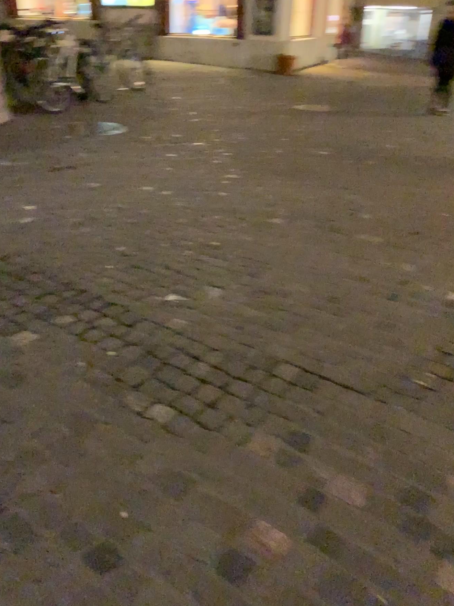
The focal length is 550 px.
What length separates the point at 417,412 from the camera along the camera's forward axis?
1975 mm

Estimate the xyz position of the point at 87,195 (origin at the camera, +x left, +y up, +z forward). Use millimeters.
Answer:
(1034, 795, 4050)

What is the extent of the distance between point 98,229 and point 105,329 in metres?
1.26

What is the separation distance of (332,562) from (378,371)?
942 mm

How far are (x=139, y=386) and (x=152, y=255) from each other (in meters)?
1.22

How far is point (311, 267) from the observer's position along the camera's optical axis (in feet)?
9.96

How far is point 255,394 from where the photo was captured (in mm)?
2020

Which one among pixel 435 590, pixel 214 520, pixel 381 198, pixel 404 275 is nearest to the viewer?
pixel 435 590

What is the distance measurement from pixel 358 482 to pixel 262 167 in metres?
3.66

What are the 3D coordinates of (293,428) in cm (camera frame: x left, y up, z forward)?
(-23, -42, 186)

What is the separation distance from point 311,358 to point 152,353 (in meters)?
0.65

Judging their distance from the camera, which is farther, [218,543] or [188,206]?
[188,206]

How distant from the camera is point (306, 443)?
1795 mm

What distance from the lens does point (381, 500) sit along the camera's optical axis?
1600mm

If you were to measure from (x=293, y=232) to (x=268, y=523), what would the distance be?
7.55 feet

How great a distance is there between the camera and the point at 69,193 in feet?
13.4

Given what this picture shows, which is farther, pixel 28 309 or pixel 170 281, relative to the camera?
pixel 170 281

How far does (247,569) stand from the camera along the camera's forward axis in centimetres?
138

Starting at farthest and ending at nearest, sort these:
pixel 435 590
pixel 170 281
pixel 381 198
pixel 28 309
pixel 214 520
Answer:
pixel 381 198 > pixel 170 281 > pixel 28 309 > pixel 214 520 > pixel 435 590

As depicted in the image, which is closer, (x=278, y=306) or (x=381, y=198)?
(x=278, y=306)

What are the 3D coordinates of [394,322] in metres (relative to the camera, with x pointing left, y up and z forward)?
(-0.78, -0.09, 2.55)

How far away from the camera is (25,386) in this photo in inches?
77.8

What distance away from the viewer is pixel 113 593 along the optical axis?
1298mm
